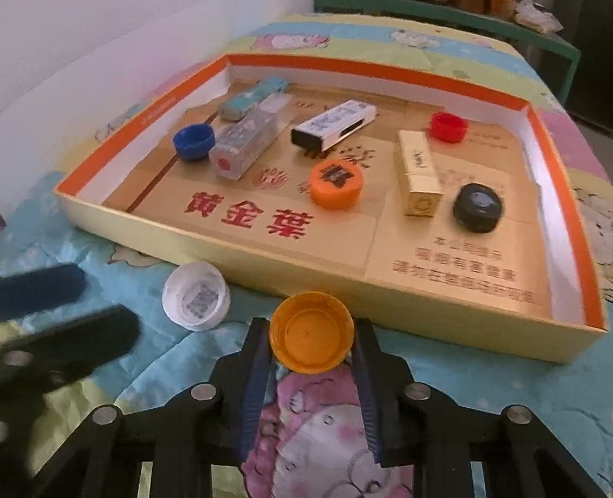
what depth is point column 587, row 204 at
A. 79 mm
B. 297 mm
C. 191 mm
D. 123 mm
C. 191 mm

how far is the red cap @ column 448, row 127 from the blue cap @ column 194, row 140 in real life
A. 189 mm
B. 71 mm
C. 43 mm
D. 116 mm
A. 189 mm

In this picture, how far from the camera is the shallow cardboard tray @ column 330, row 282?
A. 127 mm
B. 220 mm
A. 127 mm

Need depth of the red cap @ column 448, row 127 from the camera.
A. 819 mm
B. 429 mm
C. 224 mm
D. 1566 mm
C. 224 mm

